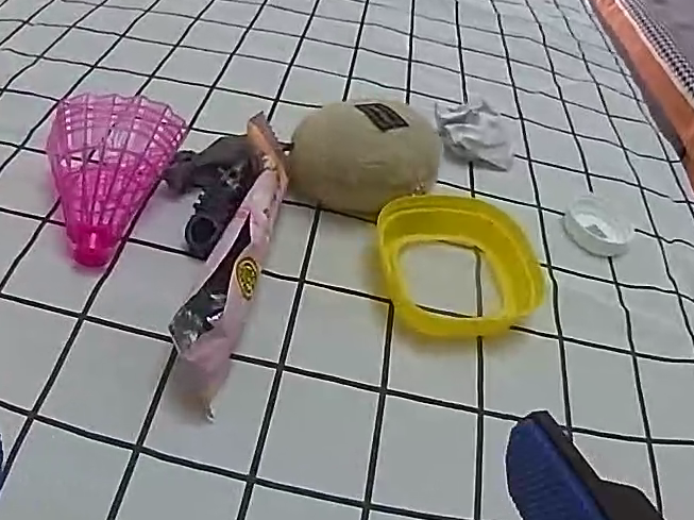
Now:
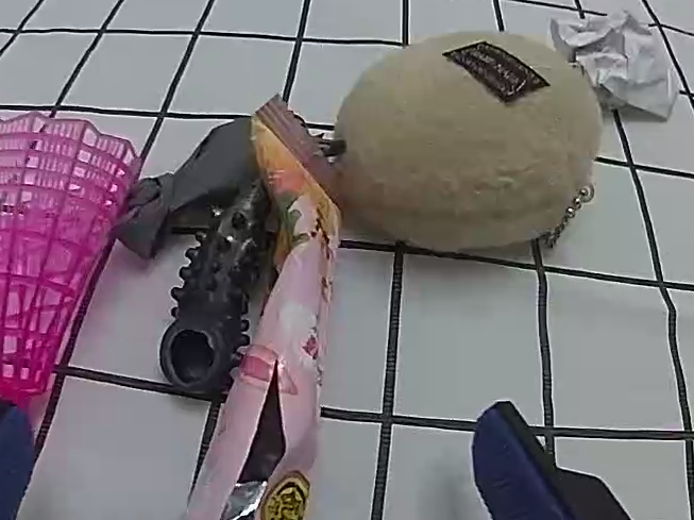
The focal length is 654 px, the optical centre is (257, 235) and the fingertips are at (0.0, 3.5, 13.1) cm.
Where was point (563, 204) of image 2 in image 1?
[409, 190]
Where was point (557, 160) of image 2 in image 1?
[404, 161]
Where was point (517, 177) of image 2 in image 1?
[382, 165]
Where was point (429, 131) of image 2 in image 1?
[336, 138]
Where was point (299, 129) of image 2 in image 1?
[271, 131]
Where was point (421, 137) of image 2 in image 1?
[331, 140]
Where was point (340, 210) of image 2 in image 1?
[287, 181]
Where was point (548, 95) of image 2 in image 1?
[406, 130]
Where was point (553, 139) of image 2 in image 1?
[403, 150]
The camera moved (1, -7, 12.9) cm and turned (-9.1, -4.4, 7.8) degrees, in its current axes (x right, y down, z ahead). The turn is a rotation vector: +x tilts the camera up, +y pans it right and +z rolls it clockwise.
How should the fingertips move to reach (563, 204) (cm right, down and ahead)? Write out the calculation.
Same point in image 1: (409, 190)
Lens distortion: large, but it has little effect on this depth
Without the rotation = (409, 190) rotated by (9.1, 4.4, -7.8) degrees = (453, 57)
Shift in y = 57 − 204 = -147 px
Pixels from centre = 57 − 235 = -178 px
Depth = (focal length × move down − pixels from centre × move ahead) / shift = (654 × (-7) − (-178) × 12.9) / (-147) = (-4578 − (-2296.2)) / (-147) = -2281.8 / (-147) = 15.5 cm
Right of the camera ≈ 7.9 cm
Down from the camera ≈ -0.8 cm
From the fingertips = (right, down, depth) − fingertips = (7.9, -0.8, 15.5) − (0.0, 3.5, 13.1) = (7.9, -4.3, 2.4) cm
Would the fingertips close on that exact spot? no
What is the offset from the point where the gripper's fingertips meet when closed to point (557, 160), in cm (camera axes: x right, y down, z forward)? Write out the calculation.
Same point in image 1: (404, 161)
Lens distortion: large, but it has little effect on this depth
Without the rotation = (404, 161) rotated by (9.1, 4.4, -7.8) degrees = (444, 26)
Shift in y = 26 − 160 = -134 px
Pixels from centre = 26 − 235 = -209 px
Depth = (focal length × move down − pixels from centre × move ahead) / shift = (654 × (-7) − (-209) × 12.9) / (-134) = (-4578 − (-2696.1)) / (-134) = -1881.9 / (-134) = 14.0 cm
Right of the camera ≈ 7.0 cm
Down from the camera ≈ -1.8 cm
From the fingertips = (right, down, depth) − fingertips = (7.0, -1.8, 14.0) − (0.0, 3.5, 13.1) = (7.0, -5.3, 0.9) cm
Would the fingertips close on that exact spot? no
